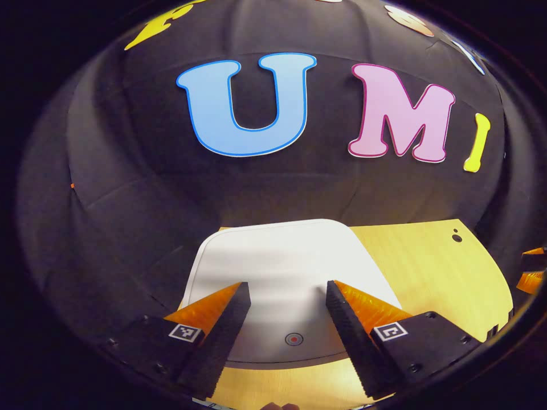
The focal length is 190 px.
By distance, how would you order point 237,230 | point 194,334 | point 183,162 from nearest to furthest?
point 194,334 → point 237,230 → point 183,162

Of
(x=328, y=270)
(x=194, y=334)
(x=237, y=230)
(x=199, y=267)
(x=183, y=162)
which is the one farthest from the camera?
(x=183, y=162)

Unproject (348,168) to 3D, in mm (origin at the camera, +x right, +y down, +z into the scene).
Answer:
(209, -119, 473)

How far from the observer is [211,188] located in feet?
1.81

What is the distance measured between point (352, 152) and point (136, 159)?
0.68 m

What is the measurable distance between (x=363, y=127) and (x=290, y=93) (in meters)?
0.20

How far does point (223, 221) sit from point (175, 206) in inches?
7.60

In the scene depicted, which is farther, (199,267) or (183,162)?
(183,162)

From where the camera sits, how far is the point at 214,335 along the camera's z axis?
70 mm

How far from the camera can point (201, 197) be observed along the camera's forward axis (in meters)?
0.58

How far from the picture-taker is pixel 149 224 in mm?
585

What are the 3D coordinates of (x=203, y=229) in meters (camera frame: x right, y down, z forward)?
(-0.279, 0.108, 0.676)

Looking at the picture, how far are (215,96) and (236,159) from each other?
0.675 ft

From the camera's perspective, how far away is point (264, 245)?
0.777 feet

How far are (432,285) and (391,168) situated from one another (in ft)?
1.50

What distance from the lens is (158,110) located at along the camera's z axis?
1.221 feet

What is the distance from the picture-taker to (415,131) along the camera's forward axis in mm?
354

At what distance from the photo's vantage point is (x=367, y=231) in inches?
24.55

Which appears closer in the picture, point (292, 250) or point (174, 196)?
point (292, 250)

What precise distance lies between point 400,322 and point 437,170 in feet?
2.12

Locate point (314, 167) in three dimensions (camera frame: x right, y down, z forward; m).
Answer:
(0.110, -0.119, 0.481)

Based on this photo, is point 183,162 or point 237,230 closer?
point 237,230

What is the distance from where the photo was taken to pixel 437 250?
46.7 cm
